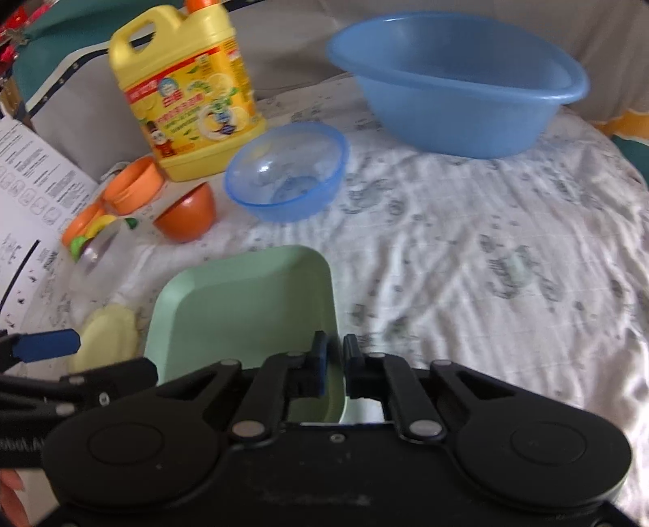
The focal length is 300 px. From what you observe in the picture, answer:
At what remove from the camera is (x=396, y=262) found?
0.204 m

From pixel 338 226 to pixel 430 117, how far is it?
12.1 cm

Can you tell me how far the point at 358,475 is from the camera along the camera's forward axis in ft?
0.146

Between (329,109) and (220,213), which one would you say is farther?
(329,109)

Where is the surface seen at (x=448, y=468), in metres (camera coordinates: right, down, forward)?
(0.021, 0.037, 0.044)

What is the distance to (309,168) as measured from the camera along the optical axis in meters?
0.286

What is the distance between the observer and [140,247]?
0.277 metres

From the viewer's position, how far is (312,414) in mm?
139

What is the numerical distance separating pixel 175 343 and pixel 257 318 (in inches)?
2.50

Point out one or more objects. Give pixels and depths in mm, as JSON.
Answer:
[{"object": "cloth", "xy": [486, 263], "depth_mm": 186}, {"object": "green tray", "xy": [243, 308], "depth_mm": 186}]

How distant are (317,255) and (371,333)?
0.189 feet

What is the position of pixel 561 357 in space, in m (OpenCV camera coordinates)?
(0.132, 0.052, 0.134)

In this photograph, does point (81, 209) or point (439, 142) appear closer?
point (439, 142)

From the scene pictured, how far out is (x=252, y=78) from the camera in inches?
14.68

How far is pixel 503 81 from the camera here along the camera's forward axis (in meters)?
0.297

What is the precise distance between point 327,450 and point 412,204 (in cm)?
21.1

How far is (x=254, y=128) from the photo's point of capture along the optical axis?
0.309 metres

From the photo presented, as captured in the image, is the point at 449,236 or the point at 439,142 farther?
the point at 439,142
